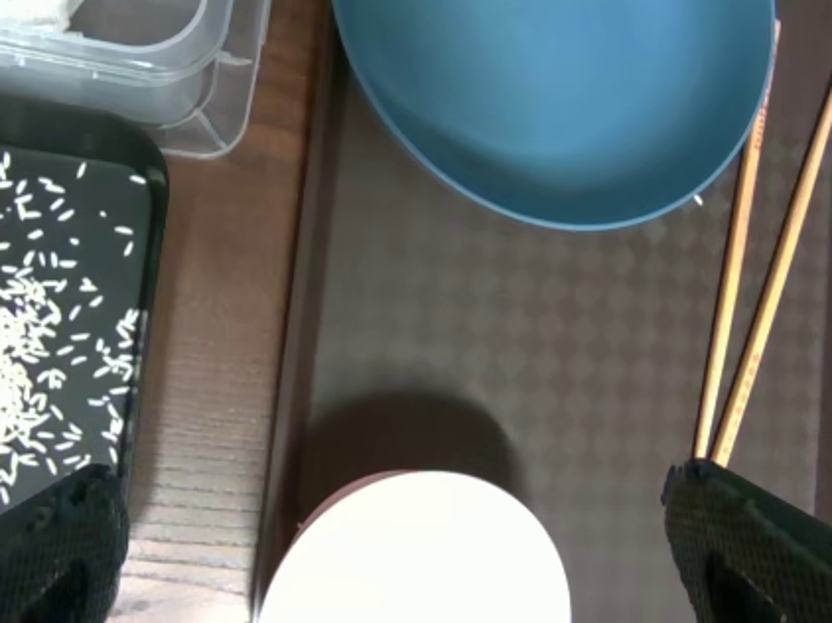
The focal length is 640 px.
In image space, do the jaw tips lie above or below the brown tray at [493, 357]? below
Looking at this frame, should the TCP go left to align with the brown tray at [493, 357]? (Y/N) N
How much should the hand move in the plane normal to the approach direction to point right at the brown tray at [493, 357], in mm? right: 47 millimetres, down: 94 millimetres
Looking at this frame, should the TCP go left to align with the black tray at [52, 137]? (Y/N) Y
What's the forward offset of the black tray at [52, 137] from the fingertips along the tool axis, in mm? 175 millimetres
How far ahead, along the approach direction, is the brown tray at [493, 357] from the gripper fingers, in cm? 17.6 centimetres
